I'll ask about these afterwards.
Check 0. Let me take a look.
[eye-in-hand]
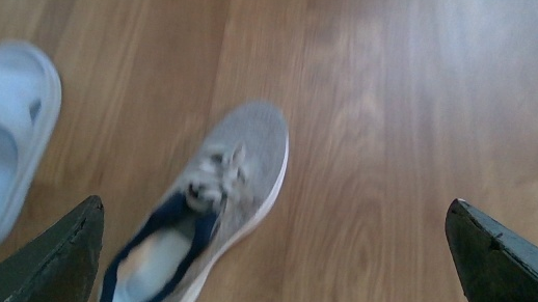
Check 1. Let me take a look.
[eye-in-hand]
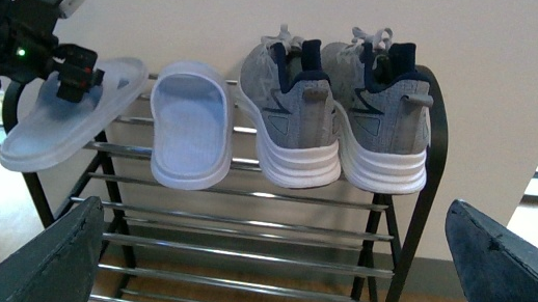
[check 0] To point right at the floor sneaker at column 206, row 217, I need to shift 4 centimeters to the left and 18 centimeters down.
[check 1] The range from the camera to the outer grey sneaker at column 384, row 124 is 36 centimeters.
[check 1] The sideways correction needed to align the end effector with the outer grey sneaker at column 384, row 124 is 12 centimeters to the right.
